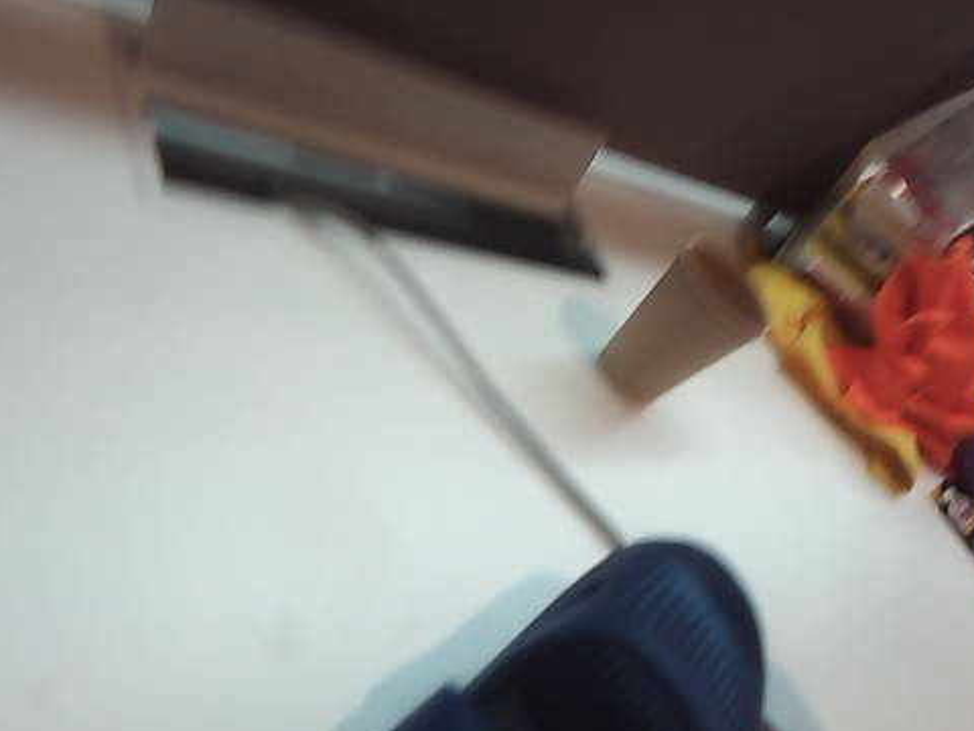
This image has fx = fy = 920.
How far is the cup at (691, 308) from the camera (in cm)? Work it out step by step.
True size ≈ 11.5 cm
Opposite edges: (600, 367), (744, 275)
Apparent size = √((744 - 600)² + (367 - 275)²) = 171 px
Distance from the camera = focal length · true size / apparent size = 920 · 11.5 / 171 = 61.9 cm
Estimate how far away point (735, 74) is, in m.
0.743
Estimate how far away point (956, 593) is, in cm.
78.2
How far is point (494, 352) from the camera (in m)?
0.602
